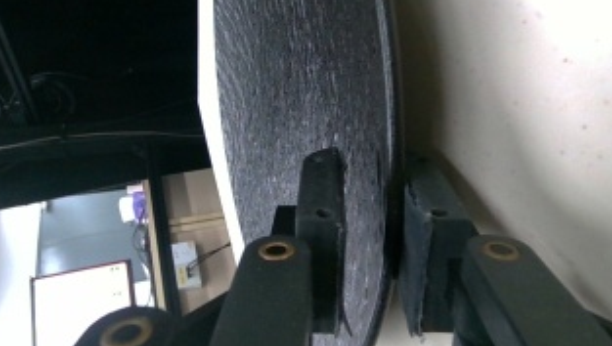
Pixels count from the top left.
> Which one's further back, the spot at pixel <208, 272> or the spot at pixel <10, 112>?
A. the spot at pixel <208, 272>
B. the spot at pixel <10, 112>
A
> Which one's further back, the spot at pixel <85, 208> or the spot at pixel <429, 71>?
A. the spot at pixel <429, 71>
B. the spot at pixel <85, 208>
B
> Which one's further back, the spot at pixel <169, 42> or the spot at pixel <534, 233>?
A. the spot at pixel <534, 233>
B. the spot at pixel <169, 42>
B
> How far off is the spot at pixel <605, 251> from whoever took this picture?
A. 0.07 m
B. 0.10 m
A
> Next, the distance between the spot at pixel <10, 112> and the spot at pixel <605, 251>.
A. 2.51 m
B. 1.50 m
B
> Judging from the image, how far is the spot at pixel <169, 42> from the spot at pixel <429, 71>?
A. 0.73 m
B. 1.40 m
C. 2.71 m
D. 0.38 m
B
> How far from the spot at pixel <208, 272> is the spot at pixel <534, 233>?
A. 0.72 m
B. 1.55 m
B
